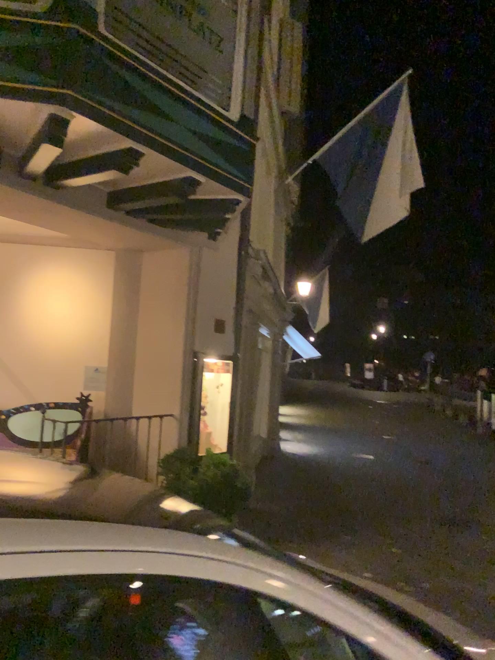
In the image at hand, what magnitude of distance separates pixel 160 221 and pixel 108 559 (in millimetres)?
3972

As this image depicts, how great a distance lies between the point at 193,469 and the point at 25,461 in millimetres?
3207

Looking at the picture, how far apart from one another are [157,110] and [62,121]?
0.66 metres

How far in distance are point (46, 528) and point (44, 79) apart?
8.93ft

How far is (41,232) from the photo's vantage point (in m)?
4.85

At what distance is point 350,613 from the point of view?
3.54ft

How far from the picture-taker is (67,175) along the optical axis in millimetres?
3695

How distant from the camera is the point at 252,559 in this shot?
3.57ft

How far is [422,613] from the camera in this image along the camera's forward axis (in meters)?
1.92

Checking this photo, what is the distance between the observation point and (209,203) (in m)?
4.34

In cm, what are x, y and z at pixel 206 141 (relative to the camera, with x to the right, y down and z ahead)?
(-29, -128, 389)

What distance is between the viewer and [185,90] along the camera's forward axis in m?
3.70

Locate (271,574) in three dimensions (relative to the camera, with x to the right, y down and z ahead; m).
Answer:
(0.05, 0.49, 1.06)

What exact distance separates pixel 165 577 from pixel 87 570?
137mm

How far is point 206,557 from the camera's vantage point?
1.01 m

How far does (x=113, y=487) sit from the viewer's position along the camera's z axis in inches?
46.1

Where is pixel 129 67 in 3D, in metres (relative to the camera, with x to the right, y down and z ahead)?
(-0.70, -1.52, 3.27)
